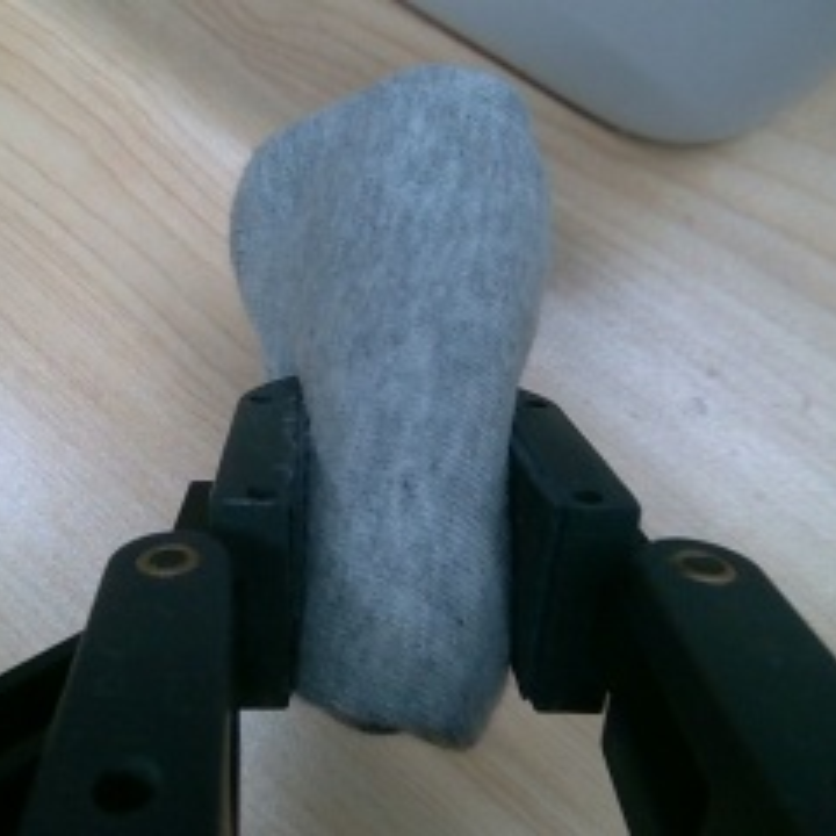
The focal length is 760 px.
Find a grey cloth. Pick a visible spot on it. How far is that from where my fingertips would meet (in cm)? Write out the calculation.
Where the fingertips would meet: pixel (389, 476), depth ≈ 11.2 cm
Grey cloth: pixel (388, 203), depth ≈ 8.3 cm
Forward = object depth - fingertip depth = 8.3 - 11.2 = -2.9 cm
Right of the fingertips ≈ -0.2 cm
Down from the fingertips ≈ -3.2 cm
Distance = √(forward² + right² + down²) = √((-2.9)² + (-0.2)² + (-3.2)²) = 4.3 cm
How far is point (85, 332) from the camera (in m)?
0.167
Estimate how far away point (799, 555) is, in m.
0.154
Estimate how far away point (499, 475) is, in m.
0.086
